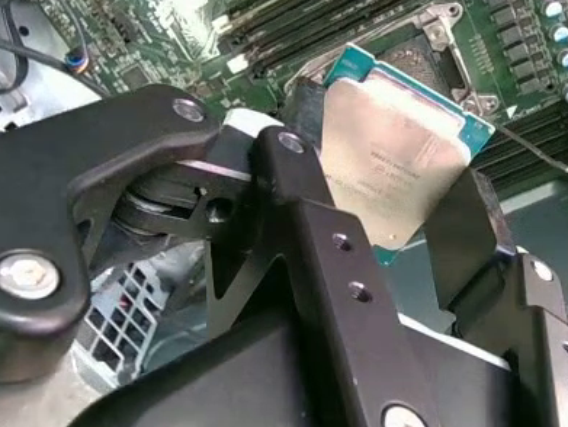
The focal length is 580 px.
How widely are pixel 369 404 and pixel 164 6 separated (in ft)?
0.915

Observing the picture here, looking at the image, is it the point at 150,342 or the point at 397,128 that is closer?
the point at 397,128

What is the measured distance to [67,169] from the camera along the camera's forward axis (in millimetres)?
80

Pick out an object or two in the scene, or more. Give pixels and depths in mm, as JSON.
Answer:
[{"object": "cpu", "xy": [401, 154], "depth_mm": 145}]

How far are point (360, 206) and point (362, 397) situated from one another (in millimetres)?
96

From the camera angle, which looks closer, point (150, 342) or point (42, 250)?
point (42, 250)

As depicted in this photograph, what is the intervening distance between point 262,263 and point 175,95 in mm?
36

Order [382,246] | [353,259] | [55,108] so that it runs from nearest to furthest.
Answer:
[353,259] → [382,246] → [55,108]

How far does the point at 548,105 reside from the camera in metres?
0.302

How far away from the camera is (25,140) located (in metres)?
0.081

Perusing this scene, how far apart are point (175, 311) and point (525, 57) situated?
11.14 inches

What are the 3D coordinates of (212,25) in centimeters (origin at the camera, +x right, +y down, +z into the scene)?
(-3.7, -9.8, 30.2)

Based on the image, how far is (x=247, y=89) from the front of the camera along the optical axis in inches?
12.57

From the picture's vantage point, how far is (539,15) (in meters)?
0.277

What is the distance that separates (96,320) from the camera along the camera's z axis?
1.157ft

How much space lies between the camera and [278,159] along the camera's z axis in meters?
0.103

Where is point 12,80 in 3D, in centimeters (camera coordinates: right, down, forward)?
(-15.7, -7.7, 34.8)

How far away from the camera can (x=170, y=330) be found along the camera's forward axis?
41.5 centimetres
